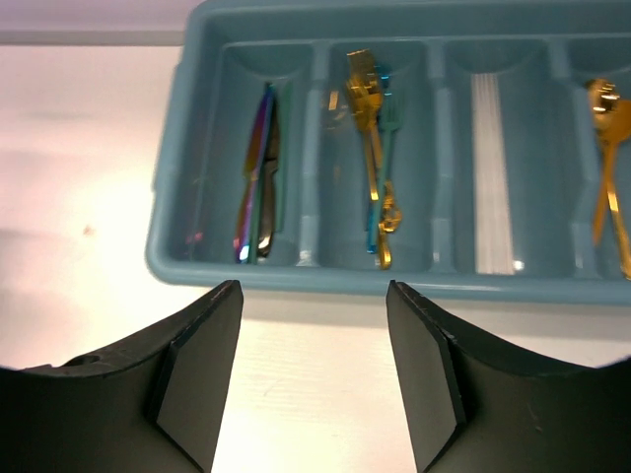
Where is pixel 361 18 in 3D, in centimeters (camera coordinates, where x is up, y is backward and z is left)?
(21.9, -38.9, -5.0)

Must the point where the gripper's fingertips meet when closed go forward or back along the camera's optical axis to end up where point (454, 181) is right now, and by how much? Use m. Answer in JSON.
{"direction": "forward", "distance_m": 0.189}

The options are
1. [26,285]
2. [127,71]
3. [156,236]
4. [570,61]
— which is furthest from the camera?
[127,71]

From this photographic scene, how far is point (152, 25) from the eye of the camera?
50.6 centimetres

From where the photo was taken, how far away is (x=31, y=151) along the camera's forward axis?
47.8cm

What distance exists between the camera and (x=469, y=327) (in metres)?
0.095

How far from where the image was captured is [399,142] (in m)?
0.418

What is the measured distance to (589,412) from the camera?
4.3cm

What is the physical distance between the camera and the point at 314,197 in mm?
357

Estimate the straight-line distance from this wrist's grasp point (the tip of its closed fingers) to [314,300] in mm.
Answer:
249

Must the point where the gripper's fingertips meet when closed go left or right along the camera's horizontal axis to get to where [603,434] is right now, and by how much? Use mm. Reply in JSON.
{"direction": "right", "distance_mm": 31}

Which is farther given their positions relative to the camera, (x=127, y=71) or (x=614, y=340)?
(x=127, y=71)

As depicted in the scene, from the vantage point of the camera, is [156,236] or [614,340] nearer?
[156,236]

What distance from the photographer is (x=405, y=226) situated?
1.287 ft

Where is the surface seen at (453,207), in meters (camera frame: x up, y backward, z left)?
(0.025, -0.345, -0.126)

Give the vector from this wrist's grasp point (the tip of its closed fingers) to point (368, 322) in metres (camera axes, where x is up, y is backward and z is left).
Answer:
(-0.066, -0.233, -0.055)

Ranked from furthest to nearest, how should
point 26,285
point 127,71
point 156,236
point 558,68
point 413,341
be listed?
point 127,71 → point 26,285 → point 558,68 → point 156,236 → point 413,341

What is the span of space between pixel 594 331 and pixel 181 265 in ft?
1.243

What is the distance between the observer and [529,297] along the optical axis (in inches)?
11.37

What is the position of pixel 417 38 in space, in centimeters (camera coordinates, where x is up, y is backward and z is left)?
(20.4, -40.1, -11.0)

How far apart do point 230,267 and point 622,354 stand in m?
0.362

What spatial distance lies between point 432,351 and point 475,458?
2.4 centimetres

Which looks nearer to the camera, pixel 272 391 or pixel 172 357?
pixel 172 357

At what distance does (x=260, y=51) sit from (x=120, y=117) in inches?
7.73

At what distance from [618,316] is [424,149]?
24.1 cm

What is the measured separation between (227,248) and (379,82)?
0.806ft

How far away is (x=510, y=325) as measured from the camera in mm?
368
